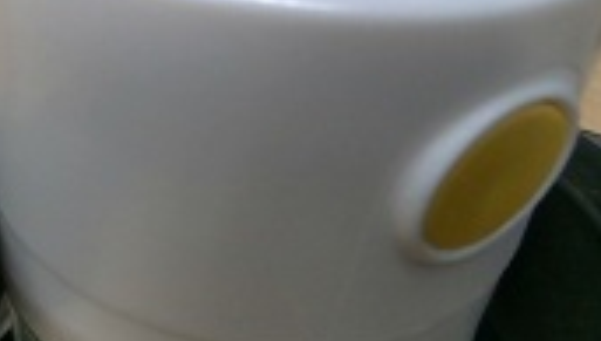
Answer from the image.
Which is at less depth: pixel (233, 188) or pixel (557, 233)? pixel (233, 188)
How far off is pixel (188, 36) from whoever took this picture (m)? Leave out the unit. 0.040
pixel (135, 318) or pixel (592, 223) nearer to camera pixel (135, 318)
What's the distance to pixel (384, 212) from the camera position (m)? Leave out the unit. 0.049
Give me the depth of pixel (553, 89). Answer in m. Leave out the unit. 0.049
